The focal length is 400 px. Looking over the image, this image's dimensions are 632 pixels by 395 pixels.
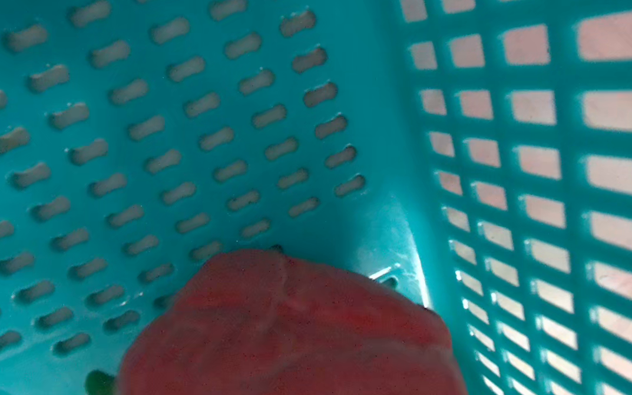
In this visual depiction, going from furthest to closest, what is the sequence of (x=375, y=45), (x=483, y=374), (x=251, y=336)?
(x=483, y=374)
(x=375, y=45)
(x=251, y=336)

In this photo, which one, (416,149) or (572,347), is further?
(416,149)

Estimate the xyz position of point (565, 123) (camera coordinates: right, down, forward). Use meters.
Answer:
(0.044, -0.012, 0.069)

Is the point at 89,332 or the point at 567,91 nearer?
the point at 567,91

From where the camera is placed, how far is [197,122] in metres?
0.105

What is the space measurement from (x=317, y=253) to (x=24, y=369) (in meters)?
0.091

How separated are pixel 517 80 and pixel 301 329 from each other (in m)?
0.065

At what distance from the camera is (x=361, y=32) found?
4.17 inches

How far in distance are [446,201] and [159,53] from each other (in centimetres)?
8.4

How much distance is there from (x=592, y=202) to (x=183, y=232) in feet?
0.325

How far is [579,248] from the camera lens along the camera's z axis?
7.8 cm

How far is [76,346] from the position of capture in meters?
0.120

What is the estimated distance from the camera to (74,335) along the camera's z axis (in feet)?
0.384

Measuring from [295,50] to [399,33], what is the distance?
27 mm

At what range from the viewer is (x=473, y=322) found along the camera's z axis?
128 mm

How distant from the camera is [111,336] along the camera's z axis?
119 mm

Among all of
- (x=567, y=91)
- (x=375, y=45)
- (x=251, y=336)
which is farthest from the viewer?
(x=375, y=45)

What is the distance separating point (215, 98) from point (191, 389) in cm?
6.5

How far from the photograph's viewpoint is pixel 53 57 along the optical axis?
94 millimetres

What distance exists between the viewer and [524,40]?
6.9 cm

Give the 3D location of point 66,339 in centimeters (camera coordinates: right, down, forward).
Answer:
(-7.4, 3.9, 11.8)

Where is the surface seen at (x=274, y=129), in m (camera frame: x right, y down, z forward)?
(-0.012, -0.017, 0.110)
